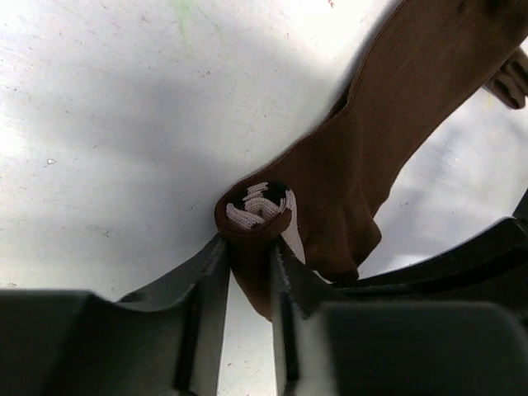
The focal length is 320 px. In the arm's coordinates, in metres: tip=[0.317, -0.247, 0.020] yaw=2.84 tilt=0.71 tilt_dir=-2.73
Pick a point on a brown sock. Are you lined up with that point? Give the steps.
Brown sock: at (437, 49)
Where the gripper would land if lowered straight down: (249, 238)
Error right in the image ~ 0.118 m
Error up in the image ~ 0.081 m
Image right, in the arm's axes = (cos(yaw), sin(yaw)) = (cos(2.84), sin(2.84)) = (-0.955, 0.297)
Image up, in the arm's axes = (-sin(yaw), cos(yaw)) = (-0.297, -0.955)
Move = error right * image right + error up * image up = 0.118 * (-0.955, 0.297) + 0.081 * (-0.297, -0.955) = (-0.137, -0.042) m
Goal = tip + move = (0.317, -0.247) + (-0.137, -0.042) = (0.180, -0.289) m
Length of the move = sqrt((-0.137)**2 + (-0.042)**2) = 0.143 m
Lined up (within 0.02 m)? 0.143 >= 0.02, so no
